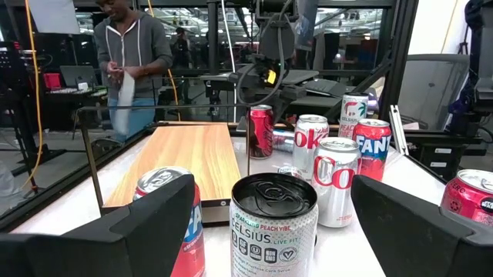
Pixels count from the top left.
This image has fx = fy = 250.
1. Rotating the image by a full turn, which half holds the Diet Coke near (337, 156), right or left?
right
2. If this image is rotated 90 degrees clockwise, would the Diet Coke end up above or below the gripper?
below
